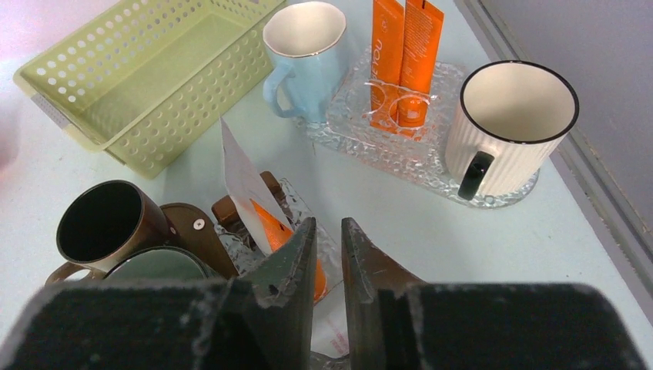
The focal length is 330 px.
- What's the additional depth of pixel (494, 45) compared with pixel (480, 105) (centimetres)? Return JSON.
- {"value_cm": 16.8}
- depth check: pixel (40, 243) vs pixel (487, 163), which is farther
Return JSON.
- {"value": "pixel (40, 243)"}
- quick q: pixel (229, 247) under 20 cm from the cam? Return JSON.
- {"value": false}
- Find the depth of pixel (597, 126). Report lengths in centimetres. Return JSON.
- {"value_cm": 38.1}
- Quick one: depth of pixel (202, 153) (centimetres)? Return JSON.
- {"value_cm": 40.5}
